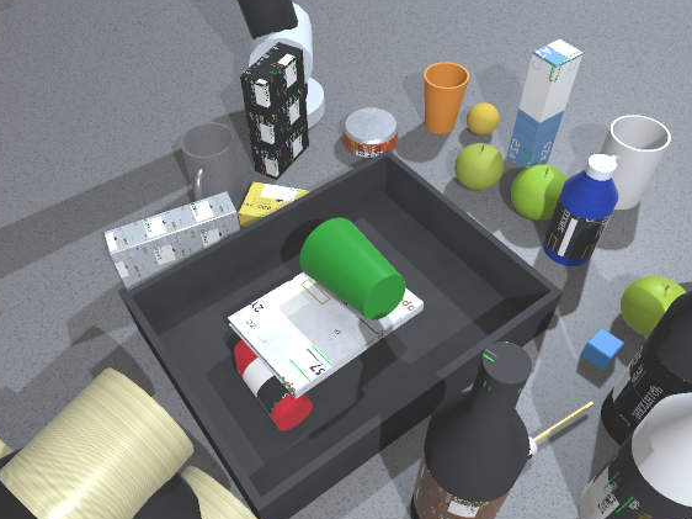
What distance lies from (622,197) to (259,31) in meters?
0.55

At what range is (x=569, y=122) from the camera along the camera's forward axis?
3.302 ft

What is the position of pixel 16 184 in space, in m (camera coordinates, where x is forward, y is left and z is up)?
(0.935, 0.510, 0.117)

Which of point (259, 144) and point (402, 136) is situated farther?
point (402, 136)

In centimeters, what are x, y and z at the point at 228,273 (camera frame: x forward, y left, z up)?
(79.8, 15.2, -1.7)

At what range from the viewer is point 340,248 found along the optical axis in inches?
26.78

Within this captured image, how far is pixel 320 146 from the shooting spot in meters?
0.98

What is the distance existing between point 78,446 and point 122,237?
42.4 centimetres

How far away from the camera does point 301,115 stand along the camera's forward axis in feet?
3.01

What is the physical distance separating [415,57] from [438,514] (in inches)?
32.23

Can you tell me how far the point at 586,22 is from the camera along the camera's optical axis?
118.1 centimetres

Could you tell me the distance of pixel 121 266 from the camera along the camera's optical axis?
749 mm

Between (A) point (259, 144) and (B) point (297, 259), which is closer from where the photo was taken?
(B) point (297, 259)

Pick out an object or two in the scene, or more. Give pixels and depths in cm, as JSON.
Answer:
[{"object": "can", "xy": [370, 132], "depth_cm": 94.5}, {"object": "ball", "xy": [483, 118], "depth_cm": 95.4}, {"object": "box", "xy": [170, 238], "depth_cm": 75.1}]

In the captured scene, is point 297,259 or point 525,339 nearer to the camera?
point 525,339

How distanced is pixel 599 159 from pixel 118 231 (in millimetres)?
570

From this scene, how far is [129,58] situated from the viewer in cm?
114.0

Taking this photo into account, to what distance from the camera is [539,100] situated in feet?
2.79
